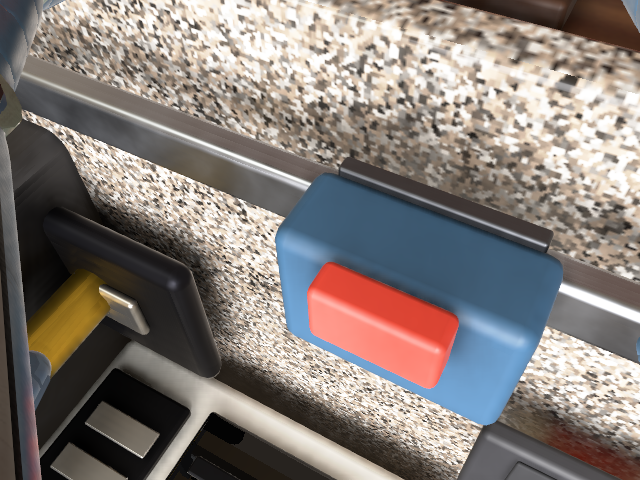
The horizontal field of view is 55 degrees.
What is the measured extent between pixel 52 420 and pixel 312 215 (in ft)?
1.88

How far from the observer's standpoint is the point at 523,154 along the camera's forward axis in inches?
12.28

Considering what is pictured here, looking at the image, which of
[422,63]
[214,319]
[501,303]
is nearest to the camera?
[501,303]

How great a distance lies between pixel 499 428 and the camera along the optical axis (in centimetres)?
43.7

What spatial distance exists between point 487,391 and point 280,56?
21.2 centimetres

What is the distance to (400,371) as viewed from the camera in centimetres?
25.1

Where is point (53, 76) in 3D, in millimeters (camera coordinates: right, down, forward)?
(-162, -100, 371)

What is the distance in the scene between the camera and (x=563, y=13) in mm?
364

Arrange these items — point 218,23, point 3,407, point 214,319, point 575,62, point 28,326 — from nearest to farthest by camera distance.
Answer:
1. point 3,407
2. point 575,62
3. point 218,23
4. point 28,326
5. point 214,319

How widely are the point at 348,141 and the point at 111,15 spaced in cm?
17.7

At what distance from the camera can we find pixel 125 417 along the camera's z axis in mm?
655

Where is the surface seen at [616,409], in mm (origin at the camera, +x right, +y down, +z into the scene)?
(211, 121, 433)

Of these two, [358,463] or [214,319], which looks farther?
[214,319]

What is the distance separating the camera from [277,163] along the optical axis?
0.32 m

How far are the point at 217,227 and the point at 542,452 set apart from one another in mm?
311

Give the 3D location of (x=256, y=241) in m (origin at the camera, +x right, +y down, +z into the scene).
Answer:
(-0.054, 0.001, 0.516)

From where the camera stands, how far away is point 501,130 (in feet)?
1.01

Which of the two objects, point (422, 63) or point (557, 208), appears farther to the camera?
point (557, 208)

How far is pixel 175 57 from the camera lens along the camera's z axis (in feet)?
1.29

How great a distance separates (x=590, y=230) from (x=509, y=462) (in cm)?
20.5

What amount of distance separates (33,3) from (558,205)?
0.29 meters

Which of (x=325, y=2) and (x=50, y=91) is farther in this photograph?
(x=50, y=91)

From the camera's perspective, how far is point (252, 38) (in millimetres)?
348
